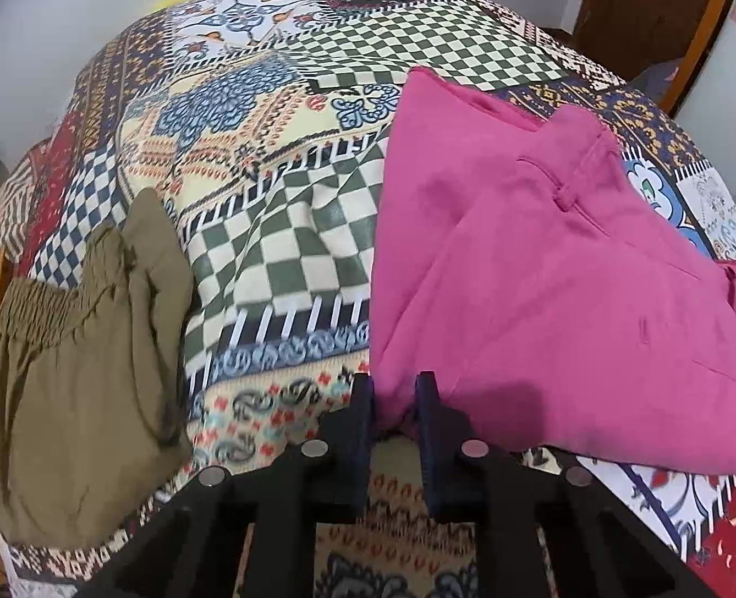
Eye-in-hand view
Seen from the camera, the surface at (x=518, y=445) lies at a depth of four inches.
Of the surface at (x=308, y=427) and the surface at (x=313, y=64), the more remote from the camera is the surface at (x=313, y=64).
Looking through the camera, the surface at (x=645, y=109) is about eight inches away.
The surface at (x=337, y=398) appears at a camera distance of five inches.
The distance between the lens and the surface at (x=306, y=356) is five inches.
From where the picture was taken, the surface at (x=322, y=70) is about eight inches away.
